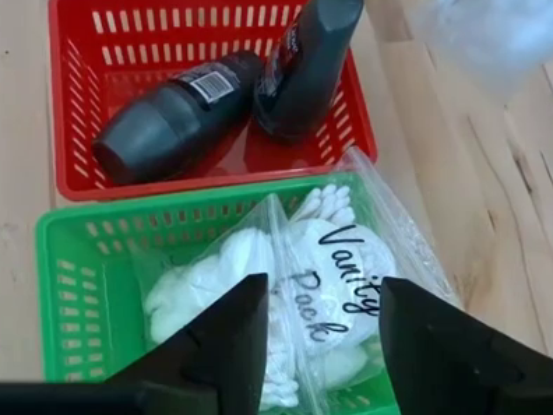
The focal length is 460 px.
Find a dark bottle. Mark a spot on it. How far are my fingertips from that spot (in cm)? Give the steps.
Where the fingertips would meet: pixel (324, 290), depth ≈ 10.9 cm
Dark bottle: pixel (161, 133), depth ≈ 23.2 cm
Forward = object depth - fingertip depth = 23.2 - 10.9 = 12.3 cm
Right of the fingertips ≈ -7.2 cm
Down from the fingertips ≈ -5.9 cm
Distance = sqrt(forward^2 + right^2 + down^2) = sqrt(12.3^2 + (-7.2)^2 + (-5.9)^2) = 15.4 cm
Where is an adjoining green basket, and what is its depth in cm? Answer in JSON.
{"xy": [171, 224], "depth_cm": 22.6}
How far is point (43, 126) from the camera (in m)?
0.265
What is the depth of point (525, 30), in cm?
20.6
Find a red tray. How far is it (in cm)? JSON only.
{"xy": [133, 35], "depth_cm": 25.8}
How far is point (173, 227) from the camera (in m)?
0.229
